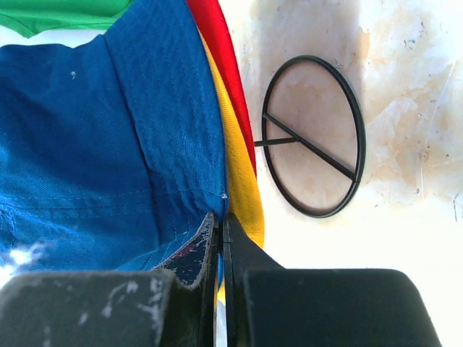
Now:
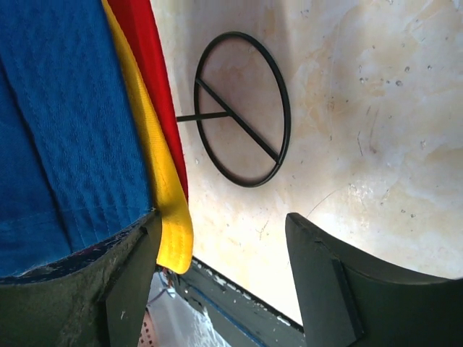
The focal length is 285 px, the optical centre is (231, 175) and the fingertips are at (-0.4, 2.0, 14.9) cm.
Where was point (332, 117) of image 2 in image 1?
[424, 168]
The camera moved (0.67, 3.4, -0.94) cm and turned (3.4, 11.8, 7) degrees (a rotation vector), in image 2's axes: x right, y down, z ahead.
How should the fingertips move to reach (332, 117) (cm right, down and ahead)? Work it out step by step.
Match in image 1: (424, 168)
Lens distortion: small
With the camera's turn undone = (424, 168) rotated by (-3.4, -11.8, -7) degrees = (347, 167)
Disparity in y = 167 − 117 = 50 px
Pixels from centre = 167 − 175 = -8 px
Depth = (focal length × move down − pixels from centre × move ahead) / disparity = (285 × 3.4 − (-8) × (-0.94)) / 50 = (969 − 7.52) / 50 = 961.48 / 50 = 19.2 cm
Right of the camera = (x − centre x) × depth / focal length = (332 − 231) × 19.2 / 285 = 6.8 cm
Down from the camera = (y − centre y) × depth / focal length = (117 − 175) × 19.2 / 285 = -3.9 cm
Offset = (right, down, depth) − fingertips = (6.8, -3.9, 19.2) − (-0.4, 2.0, 14.9) = (7.2, -5.9, 4.3) cm
Would the fingertips close on that exact spot? no
